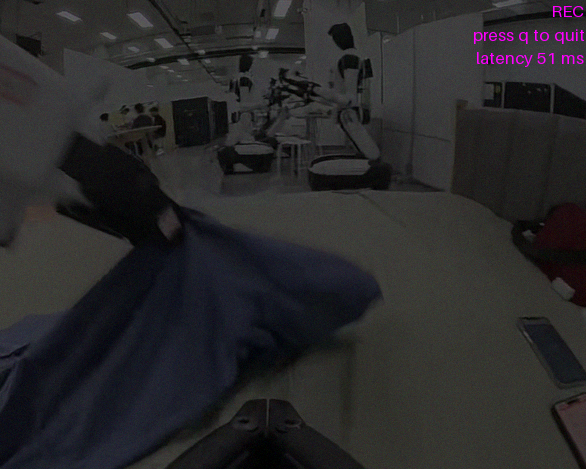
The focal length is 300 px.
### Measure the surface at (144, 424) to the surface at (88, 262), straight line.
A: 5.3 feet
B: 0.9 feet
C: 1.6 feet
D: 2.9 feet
C: 1.6 feet

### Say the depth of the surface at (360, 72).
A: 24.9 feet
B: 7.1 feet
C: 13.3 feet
B: 7.1 feet

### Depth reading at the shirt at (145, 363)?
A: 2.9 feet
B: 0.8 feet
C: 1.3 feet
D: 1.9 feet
B: 0.8 feet

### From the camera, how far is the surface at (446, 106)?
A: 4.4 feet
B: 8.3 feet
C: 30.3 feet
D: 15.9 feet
B: 8.3 feet

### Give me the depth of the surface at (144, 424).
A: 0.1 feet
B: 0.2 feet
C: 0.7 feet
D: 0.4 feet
C: 0.7 feet

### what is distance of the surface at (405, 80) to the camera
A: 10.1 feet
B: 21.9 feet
A: 10.1 feet

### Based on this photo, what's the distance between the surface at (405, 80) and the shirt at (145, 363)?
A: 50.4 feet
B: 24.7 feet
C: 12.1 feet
C: 12.1 feet

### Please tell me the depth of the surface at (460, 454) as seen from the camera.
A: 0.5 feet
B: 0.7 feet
B: 0.7 feet

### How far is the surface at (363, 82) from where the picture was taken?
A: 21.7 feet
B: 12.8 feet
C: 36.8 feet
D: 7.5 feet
D: 7.5 feet

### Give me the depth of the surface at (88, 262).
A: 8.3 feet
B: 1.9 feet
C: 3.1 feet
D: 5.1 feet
B: 1.9 feet

